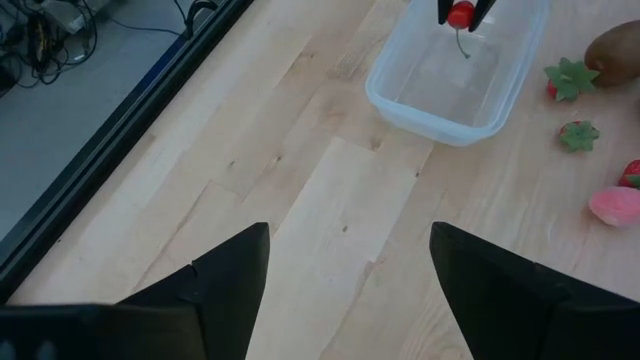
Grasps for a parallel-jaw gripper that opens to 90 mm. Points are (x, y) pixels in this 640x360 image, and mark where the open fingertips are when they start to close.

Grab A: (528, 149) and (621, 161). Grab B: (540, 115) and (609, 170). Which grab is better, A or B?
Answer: B

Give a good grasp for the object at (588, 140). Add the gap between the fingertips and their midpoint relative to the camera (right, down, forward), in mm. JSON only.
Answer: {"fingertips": [[549, 123], [600, 157]], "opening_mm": 49, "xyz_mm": [227, -38, 289]}

